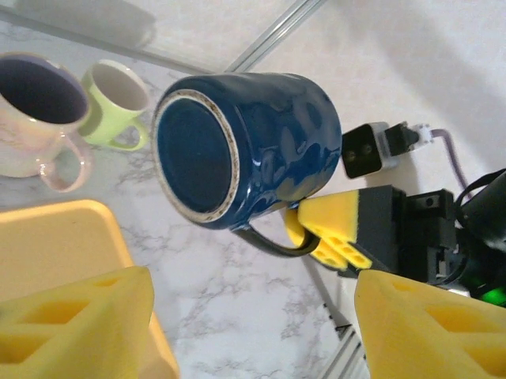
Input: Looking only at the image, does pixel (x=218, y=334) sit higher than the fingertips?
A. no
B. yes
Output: A
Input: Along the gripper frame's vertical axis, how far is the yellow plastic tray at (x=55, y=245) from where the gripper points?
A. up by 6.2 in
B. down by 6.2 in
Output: B
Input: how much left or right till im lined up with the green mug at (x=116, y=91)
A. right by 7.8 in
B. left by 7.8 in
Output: B
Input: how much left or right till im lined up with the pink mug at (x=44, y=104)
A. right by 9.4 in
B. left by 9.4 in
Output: B
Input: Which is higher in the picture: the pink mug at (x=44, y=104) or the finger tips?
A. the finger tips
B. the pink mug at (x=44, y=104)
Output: B
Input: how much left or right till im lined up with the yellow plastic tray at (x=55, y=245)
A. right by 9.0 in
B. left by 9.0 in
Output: B
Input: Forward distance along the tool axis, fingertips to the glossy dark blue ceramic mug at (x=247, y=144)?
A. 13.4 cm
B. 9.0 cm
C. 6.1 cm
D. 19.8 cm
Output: C
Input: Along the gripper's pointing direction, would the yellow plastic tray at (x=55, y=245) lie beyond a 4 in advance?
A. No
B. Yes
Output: B
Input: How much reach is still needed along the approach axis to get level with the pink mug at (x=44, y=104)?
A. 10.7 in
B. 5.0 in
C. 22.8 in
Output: A
